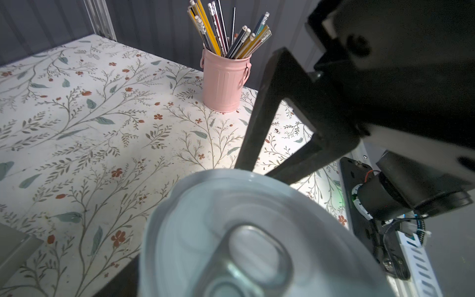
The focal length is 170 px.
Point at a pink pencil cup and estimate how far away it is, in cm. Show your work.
Position in the image: (226, 72)
Edges: (217, 111), (226, 58)
Apparent size = sqrt((226 - 217)^2 + (111 - 58)^2) = 54 px
Actual size: about 10.9 cm
Depth = focal length * actual size / apparent size = 170 * 10.9 / 54 = 34.3 cm
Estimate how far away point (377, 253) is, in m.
0.249
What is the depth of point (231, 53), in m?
0.290
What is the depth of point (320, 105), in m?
0.087
